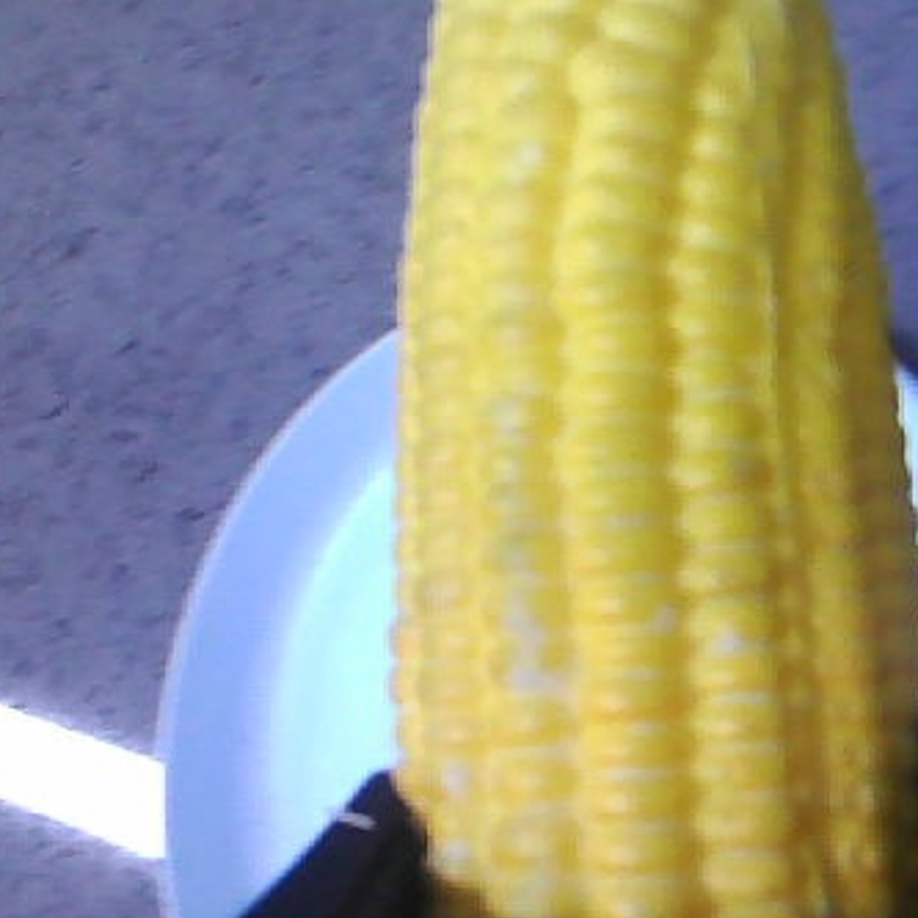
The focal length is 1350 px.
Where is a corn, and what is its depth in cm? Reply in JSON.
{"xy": [663, 690], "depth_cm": 9.4}
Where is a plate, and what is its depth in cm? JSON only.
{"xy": [271, 712], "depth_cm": 28.8}
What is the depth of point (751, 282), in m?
0.105
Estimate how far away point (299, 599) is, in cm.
29.4
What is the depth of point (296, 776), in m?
0.284
